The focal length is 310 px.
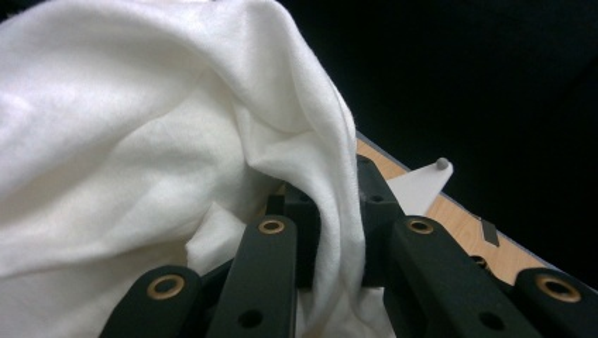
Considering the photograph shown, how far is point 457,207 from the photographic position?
0.455 meters

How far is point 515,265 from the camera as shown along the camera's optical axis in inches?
15.88

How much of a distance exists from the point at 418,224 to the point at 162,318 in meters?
0.059

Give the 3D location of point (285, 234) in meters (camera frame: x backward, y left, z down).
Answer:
(-0.071, 0.003, 0.015)

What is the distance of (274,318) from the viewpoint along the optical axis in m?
0.049

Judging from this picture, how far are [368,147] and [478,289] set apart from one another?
0.474m

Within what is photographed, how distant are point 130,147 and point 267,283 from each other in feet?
0.234

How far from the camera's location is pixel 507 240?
1.437 feet

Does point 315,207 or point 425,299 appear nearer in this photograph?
point 425,299

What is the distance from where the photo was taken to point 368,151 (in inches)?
19.98

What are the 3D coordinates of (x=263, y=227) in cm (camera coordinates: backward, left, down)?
(-7.5, 0.9, 1.4)

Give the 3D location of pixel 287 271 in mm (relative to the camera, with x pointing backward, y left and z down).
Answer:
(-59, 2, 20)

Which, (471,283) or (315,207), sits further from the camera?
(315,207)

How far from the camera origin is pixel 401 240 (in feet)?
0.230

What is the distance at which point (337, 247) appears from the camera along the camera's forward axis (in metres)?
0.082

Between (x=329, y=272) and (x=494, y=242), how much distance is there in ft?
1.435

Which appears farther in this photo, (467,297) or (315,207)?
(315,207)

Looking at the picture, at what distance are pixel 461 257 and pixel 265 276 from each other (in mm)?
40

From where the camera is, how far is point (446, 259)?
0.063 m

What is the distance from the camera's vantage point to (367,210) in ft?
0.276
